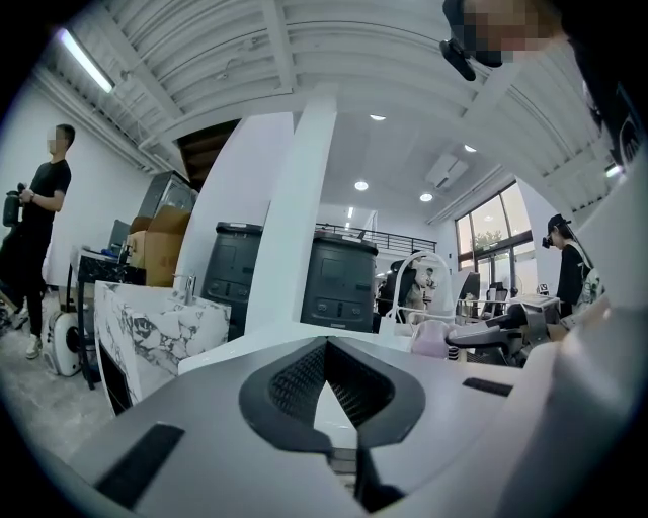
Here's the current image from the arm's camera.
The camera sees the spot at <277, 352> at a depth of 80 millimeters.
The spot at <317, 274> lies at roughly 968 millimeters from the camera.
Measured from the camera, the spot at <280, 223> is 715 millimeters away.
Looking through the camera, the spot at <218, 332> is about 555 millimeters away.
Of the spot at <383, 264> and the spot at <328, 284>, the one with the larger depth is the spot at <383, 264>.
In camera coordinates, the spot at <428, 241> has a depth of 6055 millimeters.
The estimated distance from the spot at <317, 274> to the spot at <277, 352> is 889 millimeters.
